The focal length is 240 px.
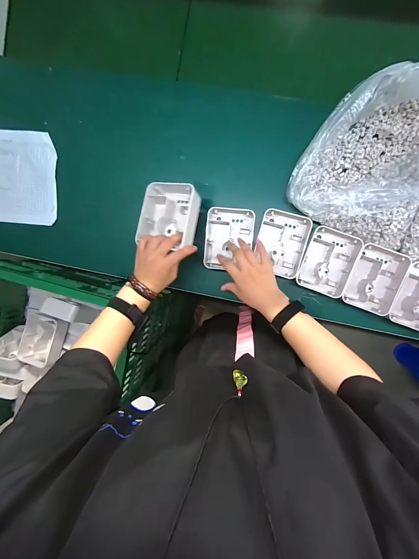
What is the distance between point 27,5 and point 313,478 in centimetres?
104.1

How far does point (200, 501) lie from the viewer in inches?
6.73

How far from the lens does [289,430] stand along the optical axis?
0.684ft

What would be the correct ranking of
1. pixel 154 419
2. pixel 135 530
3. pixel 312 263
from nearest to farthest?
pixel 135 530 < pixel 154 419 < pixel 312 263

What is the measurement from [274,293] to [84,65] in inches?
32.94

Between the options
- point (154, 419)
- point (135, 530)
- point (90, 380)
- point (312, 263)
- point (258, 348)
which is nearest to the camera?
point (135, 530)

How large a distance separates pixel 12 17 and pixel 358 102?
79.9cm

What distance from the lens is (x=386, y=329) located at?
0.503 m

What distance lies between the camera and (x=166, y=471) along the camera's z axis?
7.43 inches

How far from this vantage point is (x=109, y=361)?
0.384m

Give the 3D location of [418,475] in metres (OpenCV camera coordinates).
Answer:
(0.172, 0.159, 0.183)

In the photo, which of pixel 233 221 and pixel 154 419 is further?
pixel 233 221

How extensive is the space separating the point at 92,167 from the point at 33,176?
12.8 centimetres

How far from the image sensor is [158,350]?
0.814 m

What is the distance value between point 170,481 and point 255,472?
6.4 cm

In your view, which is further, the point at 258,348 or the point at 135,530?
the point at 258,348

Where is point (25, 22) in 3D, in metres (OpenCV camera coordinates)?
(-0.435, -0.616, 0.609)

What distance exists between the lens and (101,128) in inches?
24.15

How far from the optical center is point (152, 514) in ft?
0.536

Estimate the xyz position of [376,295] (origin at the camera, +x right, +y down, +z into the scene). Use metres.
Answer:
(0.359, 0.035, 0.485)

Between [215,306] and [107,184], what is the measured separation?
0.756 meters

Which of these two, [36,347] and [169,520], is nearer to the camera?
[169,520]

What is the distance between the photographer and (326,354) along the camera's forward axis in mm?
362
